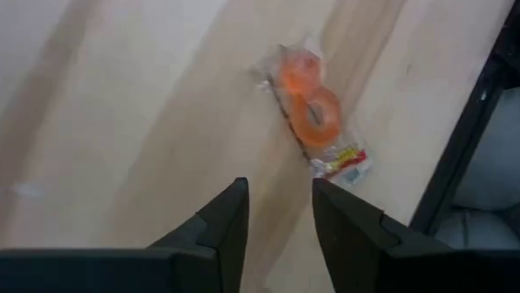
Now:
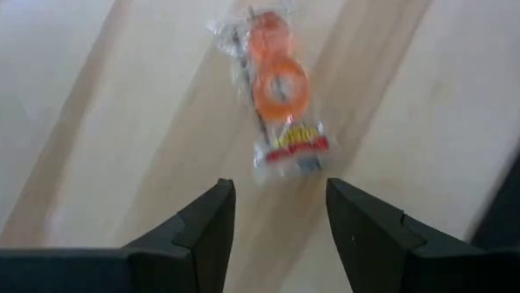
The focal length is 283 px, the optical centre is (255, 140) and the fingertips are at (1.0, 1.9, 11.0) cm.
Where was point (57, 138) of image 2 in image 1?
[30, 89]
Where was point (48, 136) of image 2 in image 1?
[19, 84]
